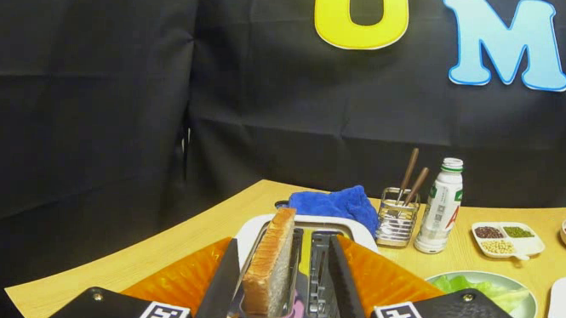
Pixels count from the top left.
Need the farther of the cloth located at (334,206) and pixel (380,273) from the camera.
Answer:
cloth located at (334,206)
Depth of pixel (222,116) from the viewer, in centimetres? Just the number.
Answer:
93.7
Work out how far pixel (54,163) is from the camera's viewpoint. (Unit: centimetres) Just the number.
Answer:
57.3
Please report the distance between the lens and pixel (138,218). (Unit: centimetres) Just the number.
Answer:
87.5
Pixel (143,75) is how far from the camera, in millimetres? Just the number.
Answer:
803
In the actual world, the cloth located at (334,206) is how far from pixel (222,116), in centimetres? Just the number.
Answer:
57.7
